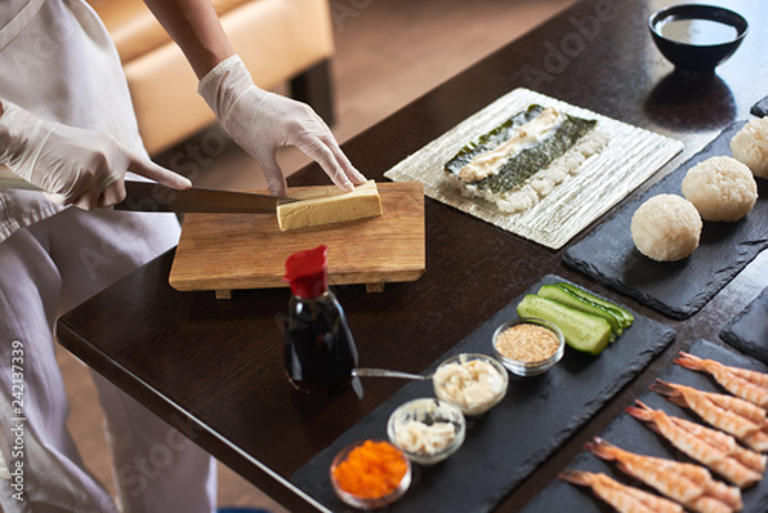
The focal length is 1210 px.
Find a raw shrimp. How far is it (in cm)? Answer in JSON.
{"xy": [701, 444], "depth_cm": 101.0}
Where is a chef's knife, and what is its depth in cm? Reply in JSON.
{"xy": [195, 200], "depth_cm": 124.8}
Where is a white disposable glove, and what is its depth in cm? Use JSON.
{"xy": [272, 125], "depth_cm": 132.7}
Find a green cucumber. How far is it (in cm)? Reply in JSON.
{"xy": [569, 323], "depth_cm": 111.9}
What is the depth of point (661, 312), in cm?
115.6
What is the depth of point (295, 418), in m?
1.089
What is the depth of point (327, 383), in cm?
109.2
